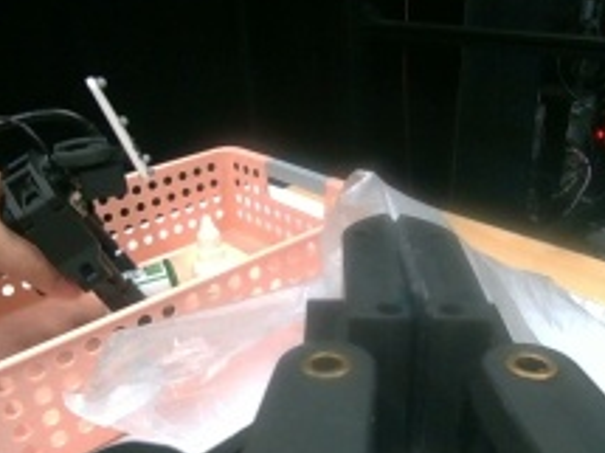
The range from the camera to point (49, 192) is 38 centimeters.
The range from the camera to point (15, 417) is 31 centimeters.
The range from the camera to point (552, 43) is 108 centimeters.
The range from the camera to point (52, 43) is 112 centimeters.
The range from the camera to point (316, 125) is 159 centimeters.
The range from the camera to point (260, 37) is 147 centimeters.
